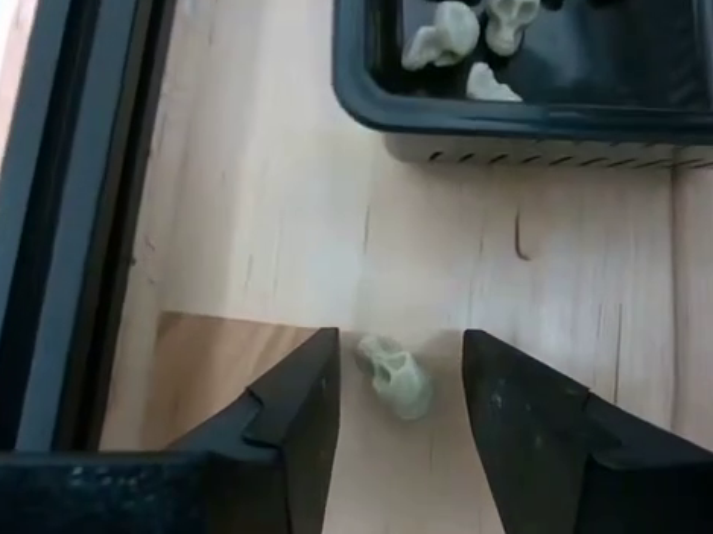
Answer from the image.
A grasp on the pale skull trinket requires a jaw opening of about 1 centimetre.
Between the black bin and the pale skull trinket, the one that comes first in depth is the black bin.
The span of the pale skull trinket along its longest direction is 2 centimetres.
